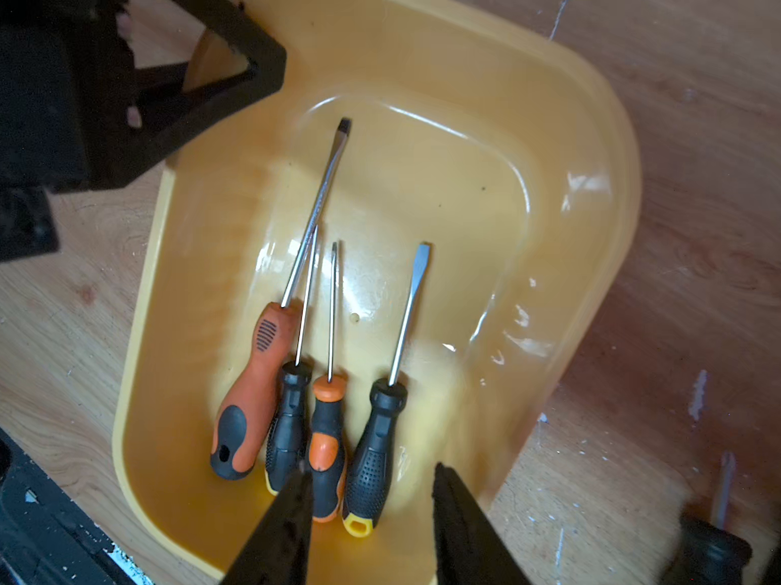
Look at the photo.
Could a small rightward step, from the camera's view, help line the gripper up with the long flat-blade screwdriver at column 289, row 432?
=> no
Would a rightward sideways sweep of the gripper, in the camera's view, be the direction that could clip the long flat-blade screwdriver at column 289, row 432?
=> no
